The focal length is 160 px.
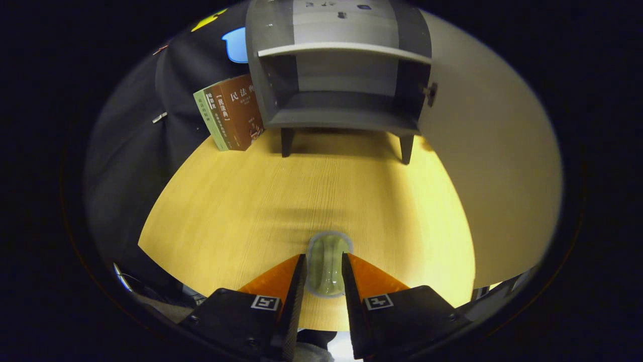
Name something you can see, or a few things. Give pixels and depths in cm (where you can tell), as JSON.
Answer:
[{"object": "yellow wooden table", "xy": [241, 211], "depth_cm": 30.8}, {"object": "grey cabinet", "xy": [341, 70], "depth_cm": 38.2}, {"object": "shelf", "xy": [346, 49]}, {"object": "cabinet door", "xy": [477, 141]}, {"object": "black cloth wall", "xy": [135, 151]}, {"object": "hinge", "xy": [430, 93], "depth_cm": 20.3}]

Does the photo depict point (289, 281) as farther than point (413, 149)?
No

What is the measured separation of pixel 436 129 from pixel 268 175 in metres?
0.366

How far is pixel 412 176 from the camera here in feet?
1.154

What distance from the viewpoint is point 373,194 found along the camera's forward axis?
32.3 cm

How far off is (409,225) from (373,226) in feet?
0.237

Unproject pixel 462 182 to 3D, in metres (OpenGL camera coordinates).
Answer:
(0.173, 0.007, -0.154)

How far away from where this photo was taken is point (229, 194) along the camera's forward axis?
338mm

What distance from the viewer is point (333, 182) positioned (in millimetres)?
348

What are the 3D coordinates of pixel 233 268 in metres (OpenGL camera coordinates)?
(-0.165, -0.167, -0.230)

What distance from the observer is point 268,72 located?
0.240 m

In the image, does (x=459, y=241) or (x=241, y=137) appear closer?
(x=459, y=241)

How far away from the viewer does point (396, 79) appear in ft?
1.222

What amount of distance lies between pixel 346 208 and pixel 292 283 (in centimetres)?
22.9

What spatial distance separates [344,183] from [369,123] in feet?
0.497

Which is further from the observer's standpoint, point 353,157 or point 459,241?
point 353,157

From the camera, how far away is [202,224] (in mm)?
284

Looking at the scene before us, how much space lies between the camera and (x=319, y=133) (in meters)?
0.469
